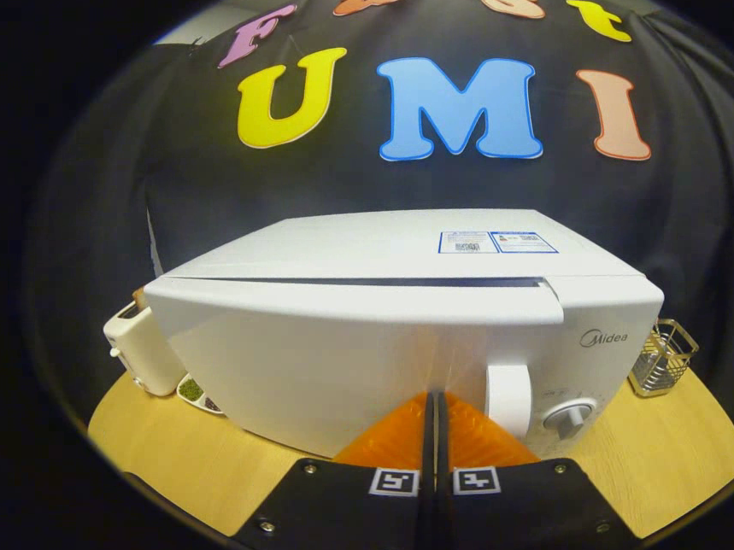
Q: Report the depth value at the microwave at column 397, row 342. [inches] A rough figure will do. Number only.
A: 5
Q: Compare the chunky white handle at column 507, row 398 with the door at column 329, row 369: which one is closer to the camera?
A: chunky white handle
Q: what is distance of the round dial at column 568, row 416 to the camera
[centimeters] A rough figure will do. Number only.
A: 12
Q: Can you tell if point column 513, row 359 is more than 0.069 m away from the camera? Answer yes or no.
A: Yes
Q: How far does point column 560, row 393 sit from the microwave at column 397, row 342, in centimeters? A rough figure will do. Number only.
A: 11
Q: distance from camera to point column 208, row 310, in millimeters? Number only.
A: 164
